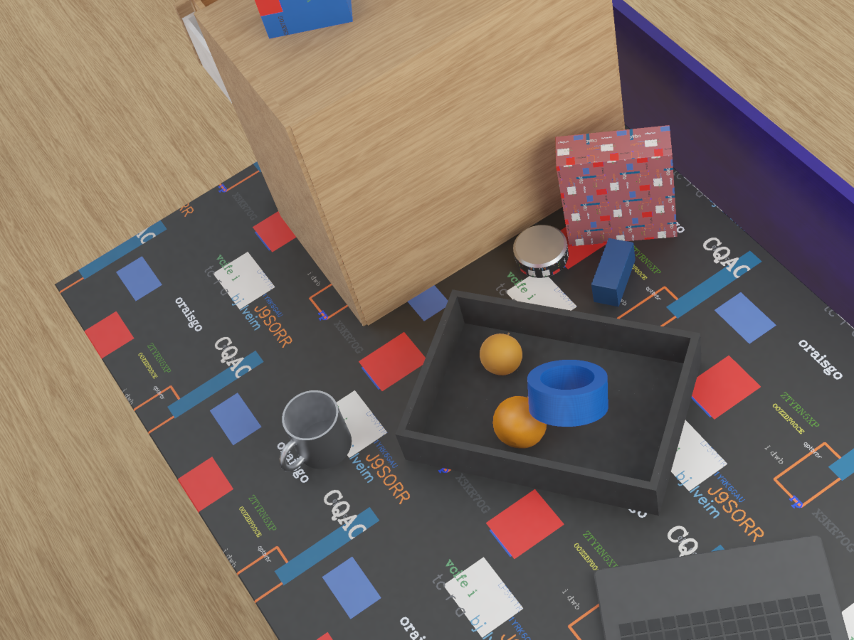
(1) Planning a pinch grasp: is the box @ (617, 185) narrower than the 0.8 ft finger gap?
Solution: yep
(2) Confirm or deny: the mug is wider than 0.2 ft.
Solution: yep
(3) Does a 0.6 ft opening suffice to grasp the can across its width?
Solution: yep
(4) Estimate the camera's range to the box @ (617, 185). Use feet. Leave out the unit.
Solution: 7
